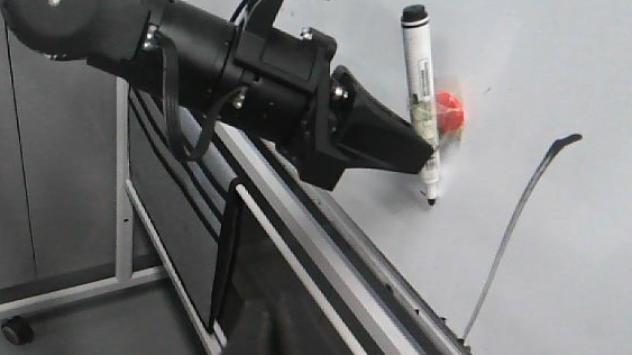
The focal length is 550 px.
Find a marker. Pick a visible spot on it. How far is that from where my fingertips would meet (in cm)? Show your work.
Where the fingertips would meet: pixel (280, 338), depth ≈ 11.7 cm
Marker: pixel (415, 20), depth ≈ 32.4 cm
Forward = object depth - fingertip depth = 32.4 - 11.7 = 20.7 cm
Right of the fingertips ≈ 8.1 cm
Down from the fingertips ≈ -13.1 cm
Distance = √(forward² + right² + down²) = √(20.7² + 8.1² + (-13.1)²) = 25.8 cm
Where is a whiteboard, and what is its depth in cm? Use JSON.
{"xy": [531, 9], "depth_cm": 28.8}
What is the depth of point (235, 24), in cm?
30.8
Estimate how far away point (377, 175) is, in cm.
42.0
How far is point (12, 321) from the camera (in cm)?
121.7
